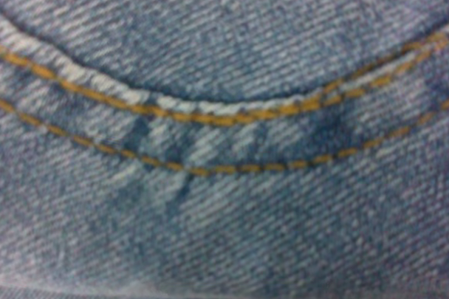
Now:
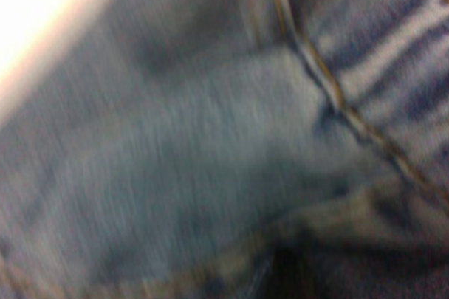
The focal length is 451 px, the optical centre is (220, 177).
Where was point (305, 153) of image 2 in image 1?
out of view
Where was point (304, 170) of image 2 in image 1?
out of view
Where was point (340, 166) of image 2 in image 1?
out of view
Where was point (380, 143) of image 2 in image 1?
out of view
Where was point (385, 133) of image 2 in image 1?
out of view
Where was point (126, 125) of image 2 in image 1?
out of view
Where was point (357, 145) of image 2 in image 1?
out of view
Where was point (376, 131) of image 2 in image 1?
out of view
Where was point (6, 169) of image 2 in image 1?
out of view
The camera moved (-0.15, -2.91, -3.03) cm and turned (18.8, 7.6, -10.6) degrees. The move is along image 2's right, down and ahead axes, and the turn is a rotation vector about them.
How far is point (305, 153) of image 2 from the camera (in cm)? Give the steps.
In image 1: out of view, so can't triangulate
Depth by eye ≈ 12.9 cm
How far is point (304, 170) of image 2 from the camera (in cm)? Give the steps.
In image 1: out of view, so can't triangulate
Depth by eye ≈ 12.9 cm
